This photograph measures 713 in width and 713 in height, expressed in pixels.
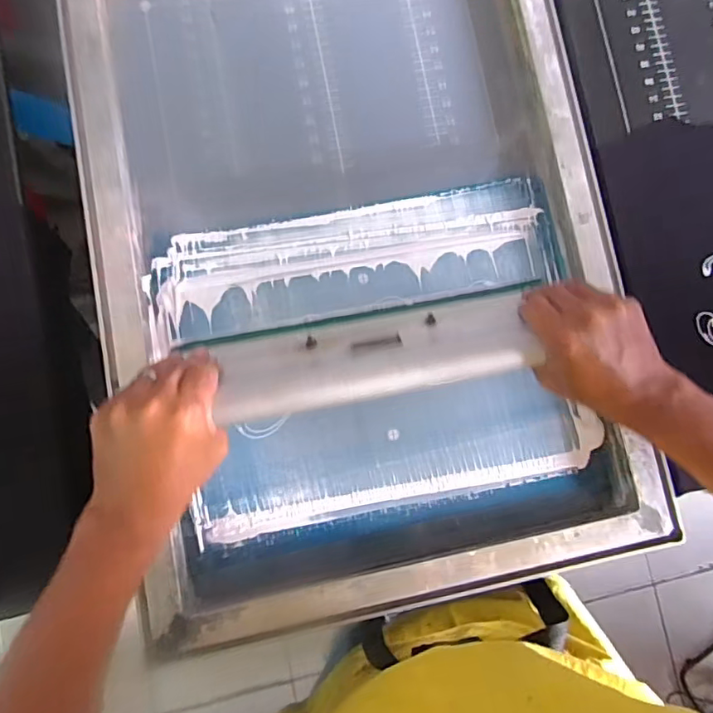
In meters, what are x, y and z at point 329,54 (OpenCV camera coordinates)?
(-0.026, -0.300, 0.531)

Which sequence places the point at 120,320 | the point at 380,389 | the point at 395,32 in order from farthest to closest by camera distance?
the point at 395,32, the point at 120,320, the point at 380,389

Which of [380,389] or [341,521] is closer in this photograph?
[380,389]

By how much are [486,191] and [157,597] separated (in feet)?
1.511

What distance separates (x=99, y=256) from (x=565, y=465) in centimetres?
45.7

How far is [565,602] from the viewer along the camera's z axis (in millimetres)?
540

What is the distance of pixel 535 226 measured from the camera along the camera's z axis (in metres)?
0.520

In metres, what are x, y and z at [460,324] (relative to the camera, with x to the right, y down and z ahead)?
(0.088, -0.027, 0.451)

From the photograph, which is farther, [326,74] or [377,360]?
[326,74]

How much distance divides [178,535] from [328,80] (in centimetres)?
44.4

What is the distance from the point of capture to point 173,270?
51.3 cm

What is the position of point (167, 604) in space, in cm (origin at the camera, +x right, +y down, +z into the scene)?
(-15.0, 19.9, 46.1)

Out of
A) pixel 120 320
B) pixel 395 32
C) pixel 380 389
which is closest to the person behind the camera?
pixel 380 389

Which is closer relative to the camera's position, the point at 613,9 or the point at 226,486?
the point at 226,486

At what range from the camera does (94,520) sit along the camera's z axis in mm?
385

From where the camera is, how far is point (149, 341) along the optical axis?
1.624ft

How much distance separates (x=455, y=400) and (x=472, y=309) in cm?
8.8

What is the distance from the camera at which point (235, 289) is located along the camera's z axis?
20.18 inches

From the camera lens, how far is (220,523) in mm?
492

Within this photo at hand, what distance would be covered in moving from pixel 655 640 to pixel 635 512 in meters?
1.064

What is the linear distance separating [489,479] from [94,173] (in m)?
0.447

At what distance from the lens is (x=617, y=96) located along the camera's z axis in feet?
1.753

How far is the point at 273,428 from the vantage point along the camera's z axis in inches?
19.77
